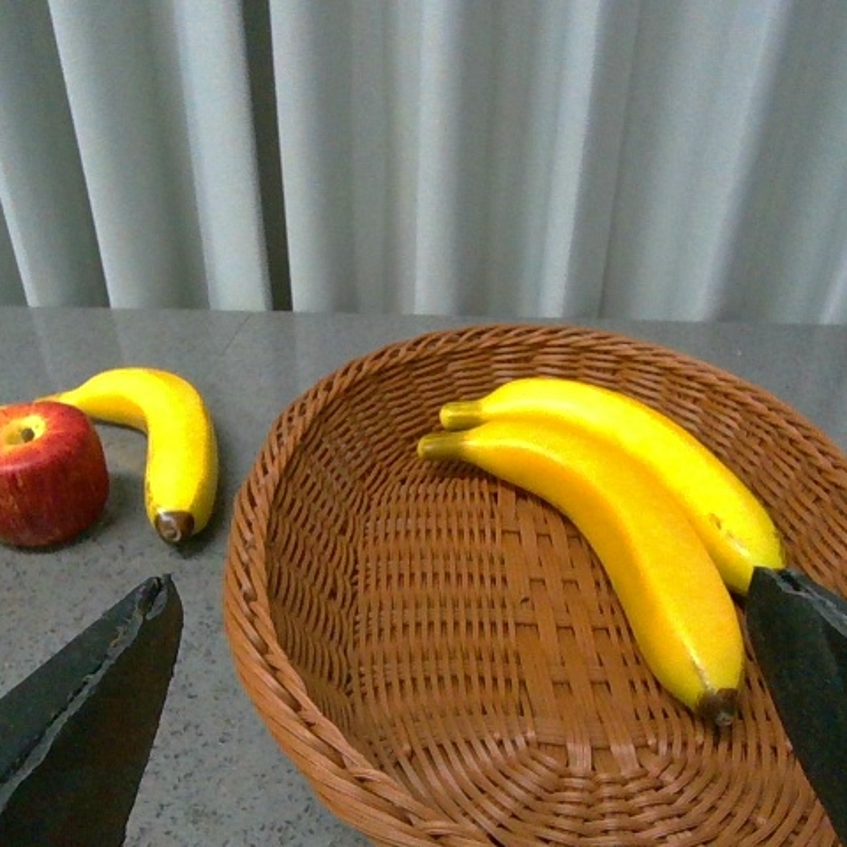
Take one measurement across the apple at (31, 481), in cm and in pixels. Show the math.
Physical size: about 7.6 cm
Edge pixels: (15, 404), (46, 545)
Size in the image = sqrt((46 - 15)^2 + (545 - 404)^2) = 144 px
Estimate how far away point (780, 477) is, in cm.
32.9
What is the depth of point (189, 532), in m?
0.345
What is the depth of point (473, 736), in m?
0.249
